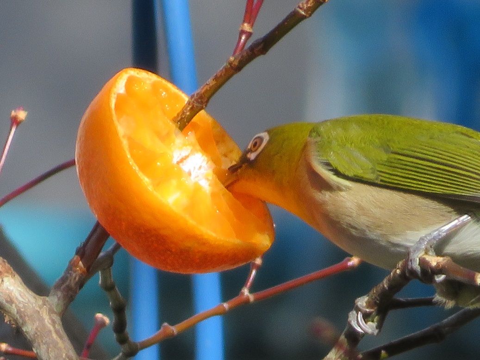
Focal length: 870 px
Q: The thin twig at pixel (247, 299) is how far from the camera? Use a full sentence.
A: As far as I can tell, the thin twig at pixel (247, 299) is 20.8 cm from the camera.
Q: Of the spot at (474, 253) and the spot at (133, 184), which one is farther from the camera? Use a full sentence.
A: Depth comparison of the spot at (133, 184) and the spot at (474, 253): the farther is the spot at (474, 253).
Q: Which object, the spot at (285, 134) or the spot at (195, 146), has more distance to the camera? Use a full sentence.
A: Out of the spot at (285, 134) and the spot at (195, 146), the one further from the camera is the spot at (285, 134).
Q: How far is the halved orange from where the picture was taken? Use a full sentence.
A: In camera coordinates, the halved orange has a depth of 19.0 cm.
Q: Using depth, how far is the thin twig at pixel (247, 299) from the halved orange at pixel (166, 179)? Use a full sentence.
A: Between the thin twig at pixel (247, 299) and the halved orange at pixel (166, 179), the distance is 3.9 cm.
